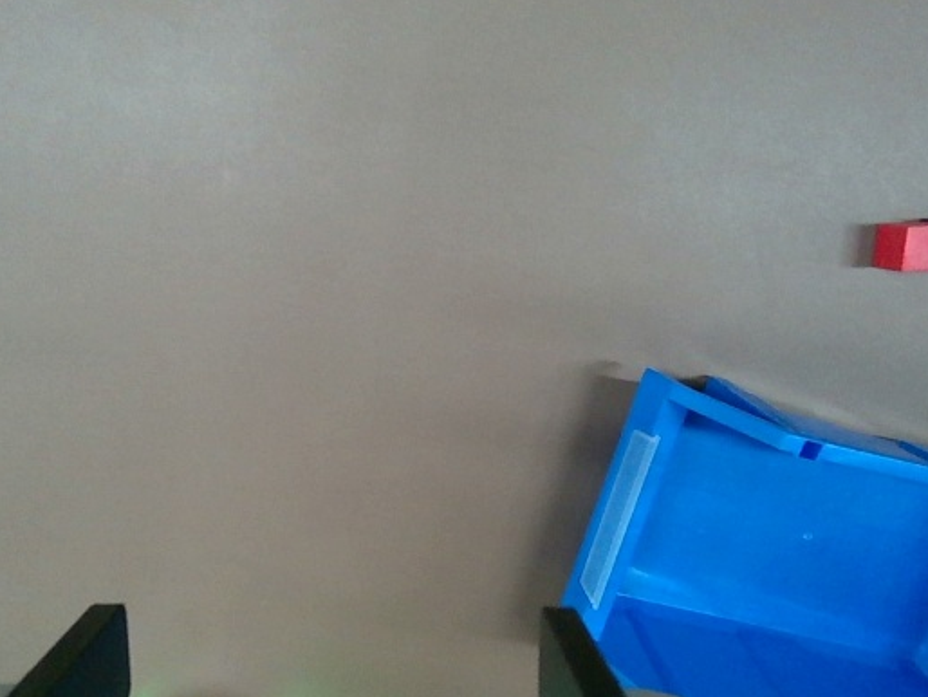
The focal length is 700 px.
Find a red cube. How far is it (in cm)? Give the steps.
Location: (912, 246)
Edge pixels: (911, 223), (911, 271)
Span in pixels = 271 - 223 = 48 px
Actual span ≈ 3.6 cm
Depth = focal length · actual span / span in pixels = 700 · 3.6 / 48 = 52.5 cm
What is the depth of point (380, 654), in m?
0.662
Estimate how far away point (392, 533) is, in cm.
62.8
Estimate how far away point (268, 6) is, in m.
0.521
